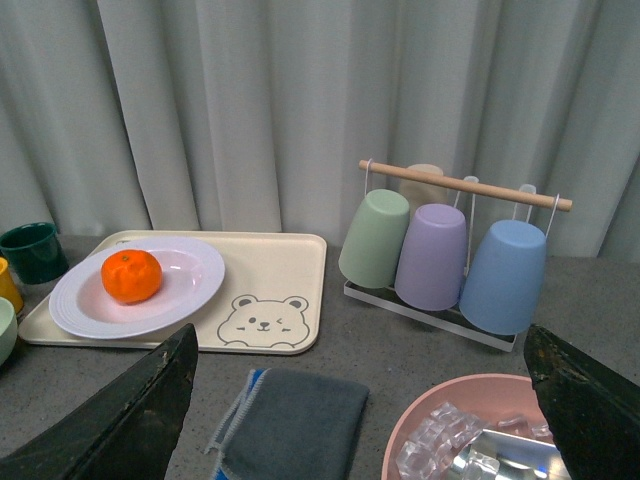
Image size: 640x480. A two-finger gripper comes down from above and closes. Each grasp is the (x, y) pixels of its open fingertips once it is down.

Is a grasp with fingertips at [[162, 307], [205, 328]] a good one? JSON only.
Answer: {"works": true}

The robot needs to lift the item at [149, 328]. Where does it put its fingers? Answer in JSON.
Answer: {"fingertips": [[61, 352], [115, 314]]}

